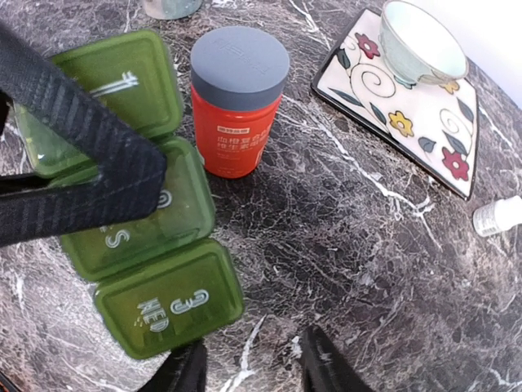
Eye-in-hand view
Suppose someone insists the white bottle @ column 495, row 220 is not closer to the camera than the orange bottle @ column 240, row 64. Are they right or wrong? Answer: right
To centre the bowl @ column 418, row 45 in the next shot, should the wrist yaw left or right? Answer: right
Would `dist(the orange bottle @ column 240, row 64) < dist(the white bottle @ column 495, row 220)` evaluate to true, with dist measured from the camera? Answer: yes
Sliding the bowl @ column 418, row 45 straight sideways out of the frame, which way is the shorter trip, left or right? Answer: right
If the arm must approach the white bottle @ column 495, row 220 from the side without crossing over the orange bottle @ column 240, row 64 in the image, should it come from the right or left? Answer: right
